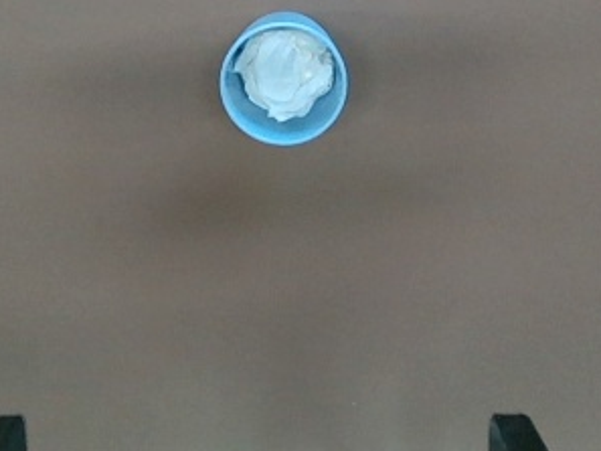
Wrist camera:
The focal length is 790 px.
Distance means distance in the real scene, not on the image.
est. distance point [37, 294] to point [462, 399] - 37.7 cm
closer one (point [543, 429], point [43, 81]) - point [43, 81]
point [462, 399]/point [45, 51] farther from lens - point [462, 399]
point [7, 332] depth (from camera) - 67.5 cm
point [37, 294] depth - 65.9 cm
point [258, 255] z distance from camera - 64.7 cm
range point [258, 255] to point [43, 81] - 21.6 cm
